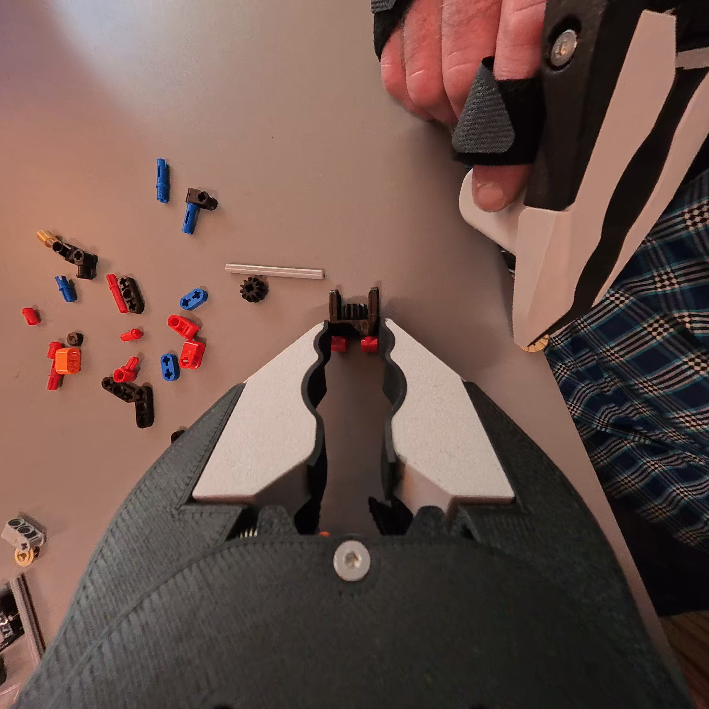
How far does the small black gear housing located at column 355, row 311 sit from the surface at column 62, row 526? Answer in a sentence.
Taking depth into account, the surface at column 62, row 526 and the small black gear housing located at column 355, row 311 are 0.214 metres apart.

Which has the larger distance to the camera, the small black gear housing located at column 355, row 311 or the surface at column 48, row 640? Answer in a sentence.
Comparing the surface at column 48, row 640 and the small black gear housing located at column 355, row 311, the more distant object is the surface at column 48, row 640.

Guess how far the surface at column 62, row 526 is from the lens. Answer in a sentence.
The surface at column 62, row 526 lies at roughly 0.176 metres from the camera.

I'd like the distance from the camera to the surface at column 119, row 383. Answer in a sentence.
From the lens, the surface at column 119, row 383 is about 0.170 metres away.

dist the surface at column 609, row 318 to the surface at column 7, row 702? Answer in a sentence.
From the surface at column 609, row 318 to the surface at column 7, row 702 it is 0.389 metres.

